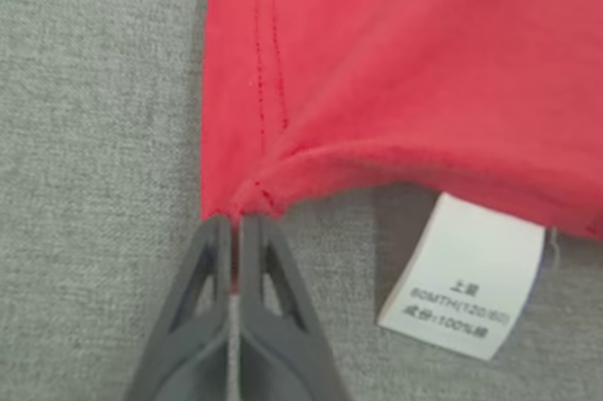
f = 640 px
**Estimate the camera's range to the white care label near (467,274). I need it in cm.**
~12.2 cm.

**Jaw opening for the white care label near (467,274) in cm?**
~2.4 cm.

